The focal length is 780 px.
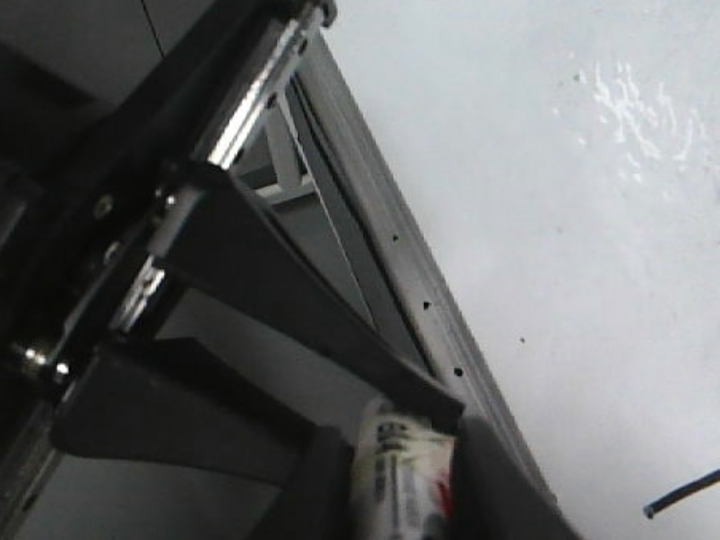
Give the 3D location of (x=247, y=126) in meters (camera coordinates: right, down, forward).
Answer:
(-0.025, -0.032, 0.176)

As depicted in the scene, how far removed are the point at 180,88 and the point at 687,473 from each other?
17.3 centimetres

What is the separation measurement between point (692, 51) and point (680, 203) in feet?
0.158

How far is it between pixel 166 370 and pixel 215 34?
71mm

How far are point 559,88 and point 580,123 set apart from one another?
0.017 m

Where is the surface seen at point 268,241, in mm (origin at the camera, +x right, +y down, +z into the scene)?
(-18, -6, 155)

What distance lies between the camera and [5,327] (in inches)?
6.04

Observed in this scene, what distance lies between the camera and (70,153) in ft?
0.516

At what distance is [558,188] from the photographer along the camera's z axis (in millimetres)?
267

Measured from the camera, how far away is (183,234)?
15.4 cm

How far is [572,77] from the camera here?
27.0 centimetres

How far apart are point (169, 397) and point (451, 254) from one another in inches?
6.48

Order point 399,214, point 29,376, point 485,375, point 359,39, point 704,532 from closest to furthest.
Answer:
point 29,376
point 704,532
point 485,375
point 399,214
point 359,39

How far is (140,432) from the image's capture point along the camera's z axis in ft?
0.501

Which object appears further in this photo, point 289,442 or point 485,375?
point 485,375

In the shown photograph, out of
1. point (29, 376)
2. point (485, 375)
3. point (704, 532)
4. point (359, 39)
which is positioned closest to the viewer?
point (29, 376)

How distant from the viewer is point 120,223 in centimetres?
16.3

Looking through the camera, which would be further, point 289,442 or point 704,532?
point 704,532

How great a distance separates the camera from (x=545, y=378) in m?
0.259

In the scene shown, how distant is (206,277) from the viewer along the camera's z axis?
6.08 inches

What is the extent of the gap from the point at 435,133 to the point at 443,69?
2.6cm

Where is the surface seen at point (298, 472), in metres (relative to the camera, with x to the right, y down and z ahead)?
(-0.008, 0.025, 0.097)
